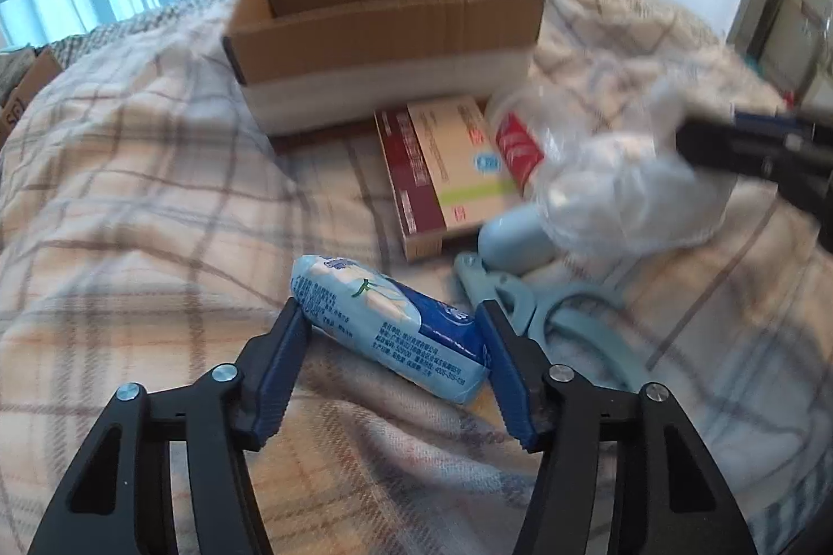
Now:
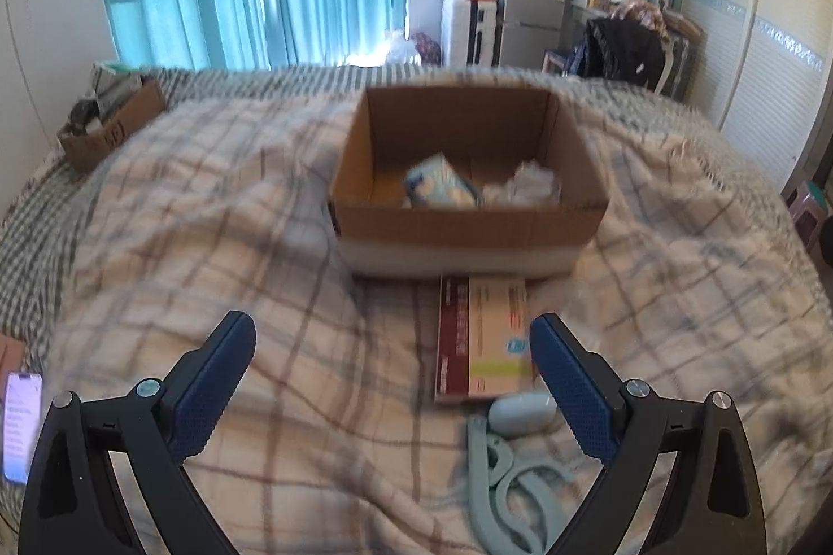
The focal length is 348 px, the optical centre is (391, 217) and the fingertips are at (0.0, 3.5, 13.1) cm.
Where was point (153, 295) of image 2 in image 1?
[46, 217]
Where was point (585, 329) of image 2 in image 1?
[561, 134]
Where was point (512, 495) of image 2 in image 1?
[552, 343]
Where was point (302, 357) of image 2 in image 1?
[221, 234]
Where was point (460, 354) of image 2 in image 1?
[421, 184]
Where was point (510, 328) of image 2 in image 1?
[473, 145]
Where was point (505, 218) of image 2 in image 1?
[433, 11]
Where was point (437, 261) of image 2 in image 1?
[364, 89]
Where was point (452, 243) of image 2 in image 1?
[375, 56]
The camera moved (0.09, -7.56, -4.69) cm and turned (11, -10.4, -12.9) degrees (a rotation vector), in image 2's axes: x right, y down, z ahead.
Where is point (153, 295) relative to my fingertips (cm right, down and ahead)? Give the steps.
Same point in image 1: (46, 217)
Lens distortion: too large to triangulate
Estimated depth ~ 21.9 cm
Right of the camera ~ -18.4 cm
Down from the camera ~ 6.0 cm
From the fingertips = (right, down, depth) - fingertips = (-18.4, 6.0, 21.9) - (0.0, 3.5, 13.1) = (-18.4, 2.5, 8.8) cm
If I closed now, would that point be between the fingertips? no
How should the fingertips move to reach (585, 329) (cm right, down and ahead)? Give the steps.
Same point in image 1: (561, 134)
Lens distortion: too large to triangulate
Estimated depth ~ 22.6 cm
Right of the camera ~ 14.9 cm
Down from the camera ~ 8.5 cm
From the fingertips = (right, down, depth) - fingertips = (14.9, 8.5, 22.6) - (0.0, 3.5, 13.1) = (14.9, 5.0, 9.5) cm
If I closed now, would that point be between the fingertips? no
